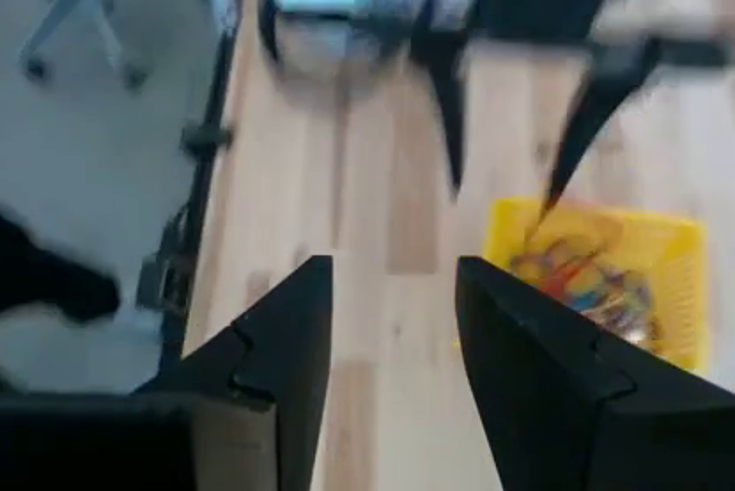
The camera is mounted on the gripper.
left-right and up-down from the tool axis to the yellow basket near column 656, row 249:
right by 24 centimetres, then down by 15 centimetres
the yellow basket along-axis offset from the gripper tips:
31 centimetres
